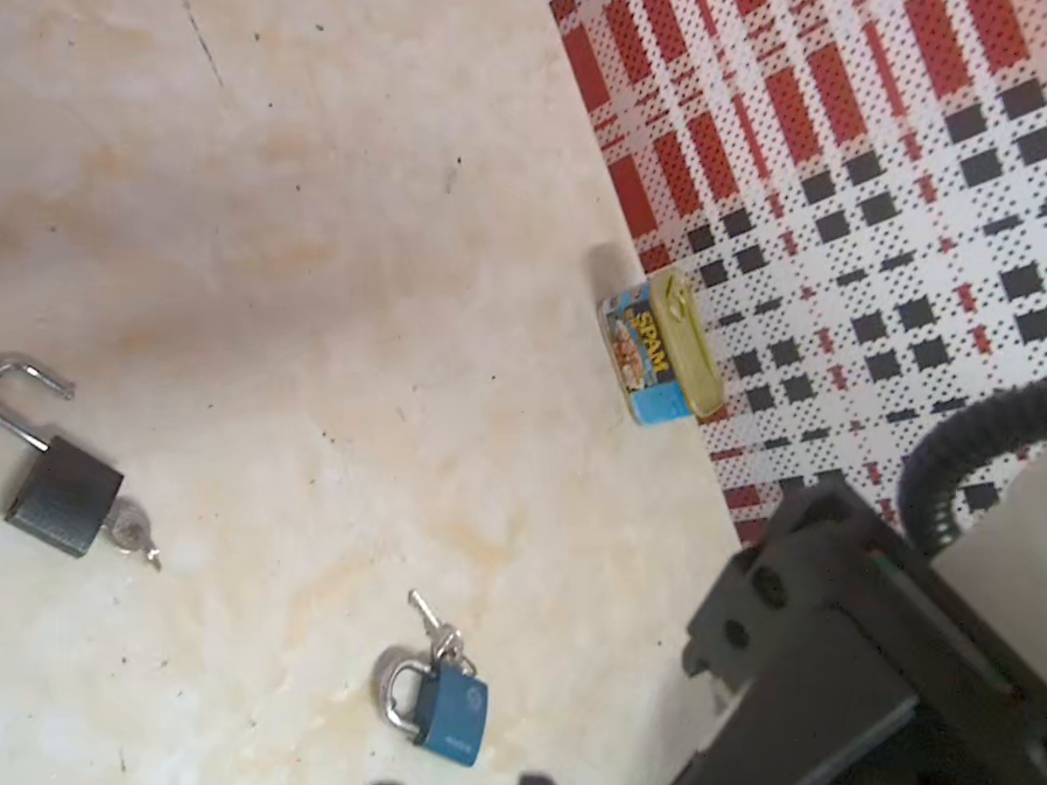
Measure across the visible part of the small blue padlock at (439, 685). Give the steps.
Real span ≈ 5.6 cm
Edge pixels: (419, 746), (458, 632)
Apparent span = √((458 - 419)² + (746 - 632)²) = 120 px
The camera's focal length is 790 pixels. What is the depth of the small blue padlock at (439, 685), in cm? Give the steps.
Distance from the camera = focal length × real span / apparent span = 790 × 5.6 / 120 = 36.9 cm
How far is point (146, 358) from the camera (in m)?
0.324
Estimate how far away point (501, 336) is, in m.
0.492
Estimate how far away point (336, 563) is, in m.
0.366
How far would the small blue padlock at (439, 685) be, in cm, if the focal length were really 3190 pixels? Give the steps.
Distance from the camera = focal length × real span / apparent span = 3190 × 5.6 / 120 = 148.9 cm
